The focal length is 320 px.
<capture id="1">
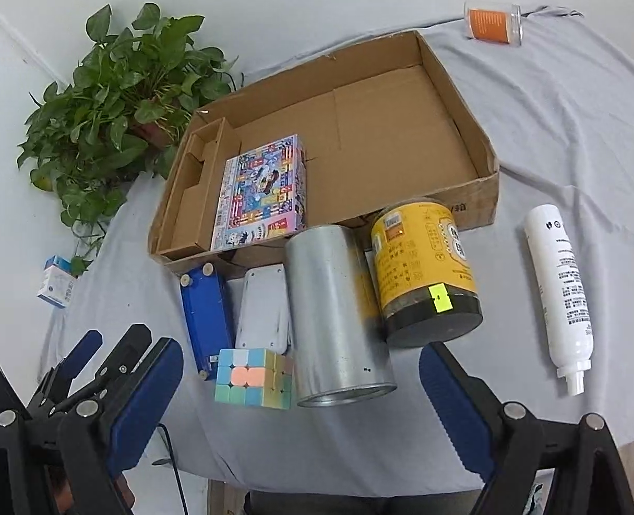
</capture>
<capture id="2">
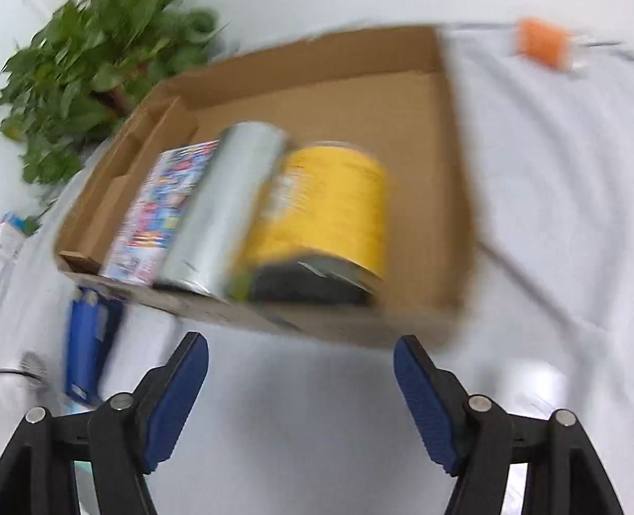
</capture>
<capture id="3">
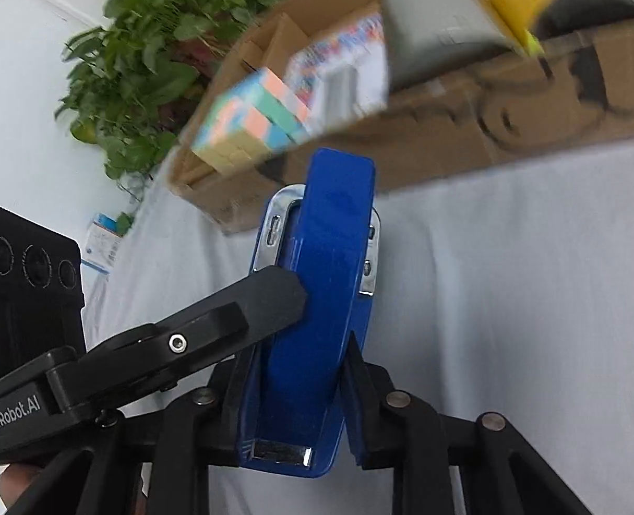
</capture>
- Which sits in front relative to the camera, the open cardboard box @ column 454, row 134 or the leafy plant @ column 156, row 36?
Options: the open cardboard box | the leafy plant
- the open cardboard box
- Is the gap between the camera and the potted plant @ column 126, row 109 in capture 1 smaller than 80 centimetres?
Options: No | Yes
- Yes
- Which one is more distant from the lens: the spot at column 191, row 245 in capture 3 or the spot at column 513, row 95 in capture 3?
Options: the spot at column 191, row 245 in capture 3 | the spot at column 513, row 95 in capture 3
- the spot at column 191, row 245 in capture 3
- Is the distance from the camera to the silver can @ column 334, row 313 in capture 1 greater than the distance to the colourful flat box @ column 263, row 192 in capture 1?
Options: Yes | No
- No
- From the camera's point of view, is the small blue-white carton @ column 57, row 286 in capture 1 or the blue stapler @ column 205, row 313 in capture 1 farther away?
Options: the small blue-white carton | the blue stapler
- the small blue-white carton
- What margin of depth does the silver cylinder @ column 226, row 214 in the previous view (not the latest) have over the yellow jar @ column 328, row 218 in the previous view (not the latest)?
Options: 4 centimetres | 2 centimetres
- 4 centimetres
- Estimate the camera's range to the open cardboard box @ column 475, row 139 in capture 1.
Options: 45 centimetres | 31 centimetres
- 31 centimetres
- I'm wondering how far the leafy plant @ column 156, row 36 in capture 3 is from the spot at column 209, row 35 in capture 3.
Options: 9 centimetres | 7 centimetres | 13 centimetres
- 9 centimetres
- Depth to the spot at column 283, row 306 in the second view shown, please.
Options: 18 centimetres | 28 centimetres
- 18 centimetres
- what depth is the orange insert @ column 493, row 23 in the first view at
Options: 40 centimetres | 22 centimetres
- 40 centimetres
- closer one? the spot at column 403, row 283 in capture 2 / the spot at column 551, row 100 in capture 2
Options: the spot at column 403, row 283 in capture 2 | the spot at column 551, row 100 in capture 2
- the spot at column 403, row 283 in capture 2
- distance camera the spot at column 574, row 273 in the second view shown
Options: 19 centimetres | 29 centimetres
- 19 centimetres
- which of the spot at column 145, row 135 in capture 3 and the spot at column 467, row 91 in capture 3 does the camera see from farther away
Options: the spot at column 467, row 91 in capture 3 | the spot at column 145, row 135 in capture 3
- the spot at column 145, row 135 in capture 3
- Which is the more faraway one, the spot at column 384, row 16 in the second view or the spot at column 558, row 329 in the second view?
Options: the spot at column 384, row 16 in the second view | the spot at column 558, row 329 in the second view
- the spot at column 384, row 16 in the second view
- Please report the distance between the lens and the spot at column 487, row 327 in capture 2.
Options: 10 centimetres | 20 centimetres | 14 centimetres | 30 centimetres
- 20 centimetres
